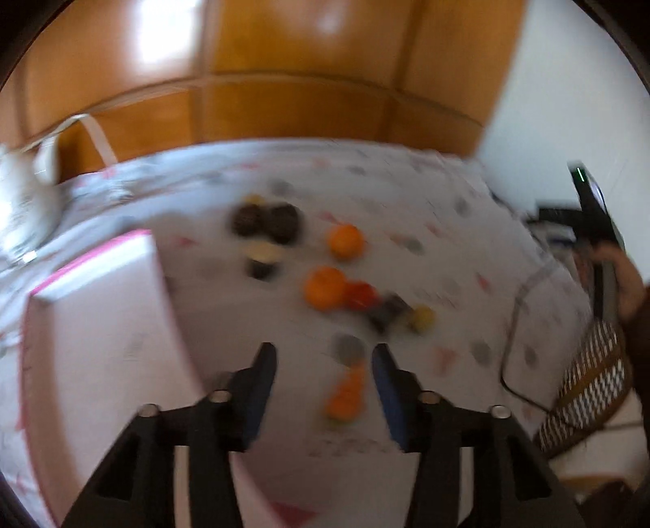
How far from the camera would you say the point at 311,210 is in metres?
0.32

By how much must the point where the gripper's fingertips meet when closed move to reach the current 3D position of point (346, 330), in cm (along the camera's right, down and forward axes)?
(2.0, 0.6, 8.1)

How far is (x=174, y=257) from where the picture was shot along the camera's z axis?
0.23m

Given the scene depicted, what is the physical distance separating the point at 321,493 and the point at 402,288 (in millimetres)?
209

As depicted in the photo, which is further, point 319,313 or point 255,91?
point 255,91

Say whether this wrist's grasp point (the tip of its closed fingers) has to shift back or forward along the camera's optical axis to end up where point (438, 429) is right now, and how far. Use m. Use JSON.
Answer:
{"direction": "back", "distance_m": 0.073}

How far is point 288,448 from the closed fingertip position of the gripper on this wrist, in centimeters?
8.1

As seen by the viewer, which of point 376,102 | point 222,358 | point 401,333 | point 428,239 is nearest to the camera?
point 222,358

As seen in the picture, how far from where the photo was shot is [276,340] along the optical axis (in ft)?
0.64

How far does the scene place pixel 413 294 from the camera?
254 mm

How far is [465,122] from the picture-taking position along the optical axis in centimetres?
51.2

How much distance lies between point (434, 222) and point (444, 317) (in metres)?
0.18

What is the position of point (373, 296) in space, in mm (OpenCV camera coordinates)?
(44, 12, 213)

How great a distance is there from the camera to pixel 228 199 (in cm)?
30.4

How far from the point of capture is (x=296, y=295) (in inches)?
8.99

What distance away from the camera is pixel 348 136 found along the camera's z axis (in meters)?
0.47

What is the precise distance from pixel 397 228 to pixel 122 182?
0.47 metres

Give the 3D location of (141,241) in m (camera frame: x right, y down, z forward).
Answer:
(-0.190, -0.044, 0.208)

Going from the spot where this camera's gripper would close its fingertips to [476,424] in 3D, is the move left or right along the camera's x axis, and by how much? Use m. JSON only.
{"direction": "right", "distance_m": 0.051}

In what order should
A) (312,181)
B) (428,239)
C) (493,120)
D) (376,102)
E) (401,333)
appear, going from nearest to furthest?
1. (401,333)
2. (428,239)
3. (312,181)
4. (376,102)
5. (493,120)

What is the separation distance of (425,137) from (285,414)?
661 mm

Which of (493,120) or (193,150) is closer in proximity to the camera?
(193,150)

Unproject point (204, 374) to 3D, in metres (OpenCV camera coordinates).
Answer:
(-0.089, 0.068, 0.164)

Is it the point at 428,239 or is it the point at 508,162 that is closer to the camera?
the point at 428,239

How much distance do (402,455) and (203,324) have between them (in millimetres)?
188

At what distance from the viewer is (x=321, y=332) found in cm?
20.7

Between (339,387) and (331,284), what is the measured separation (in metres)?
0.08
